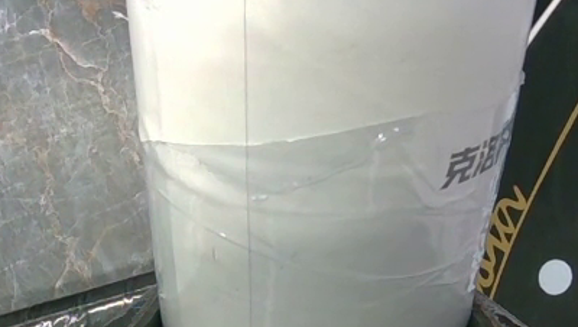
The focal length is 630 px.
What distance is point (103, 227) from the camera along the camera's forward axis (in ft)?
1.124

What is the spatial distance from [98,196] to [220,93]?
28.0 centimetres

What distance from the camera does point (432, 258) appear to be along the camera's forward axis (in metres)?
0.096

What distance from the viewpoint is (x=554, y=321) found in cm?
30.2

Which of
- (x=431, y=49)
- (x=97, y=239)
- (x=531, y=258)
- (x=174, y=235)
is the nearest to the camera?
(x=431, y=49)

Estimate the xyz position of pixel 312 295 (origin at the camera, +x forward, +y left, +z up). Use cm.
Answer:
(9.4, -0.4, -2.0)

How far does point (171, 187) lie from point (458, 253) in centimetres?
4.7

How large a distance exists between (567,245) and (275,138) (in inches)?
10.53

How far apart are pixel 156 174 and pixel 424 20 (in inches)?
1.83

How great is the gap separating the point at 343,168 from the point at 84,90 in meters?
0.297

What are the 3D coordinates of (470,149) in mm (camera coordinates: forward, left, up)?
(90, -26, 2)

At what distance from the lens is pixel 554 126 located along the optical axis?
309 mm

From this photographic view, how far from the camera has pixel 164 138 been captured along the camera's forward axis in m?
0.093

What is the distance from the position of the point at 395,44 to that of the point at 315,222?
0.027 meters

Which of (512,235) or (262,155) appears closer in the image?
(262,155)

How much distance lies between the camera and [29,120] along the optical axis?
0.351 metres

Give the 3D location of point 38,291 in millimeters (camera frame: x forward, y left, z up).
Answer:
(337, 134, -69)

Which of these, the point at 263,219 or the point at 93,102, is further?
the point at 93,102

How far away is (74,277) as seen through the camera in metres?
0.339

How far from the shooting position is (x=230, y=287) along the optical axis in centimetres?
9.6

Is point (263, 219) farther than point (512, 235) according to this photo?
No

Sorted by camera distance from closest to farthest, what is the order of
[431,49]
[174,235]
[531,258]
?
[431,49] → [174,235] → [531,258]

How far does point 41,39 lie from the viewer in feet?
1.173
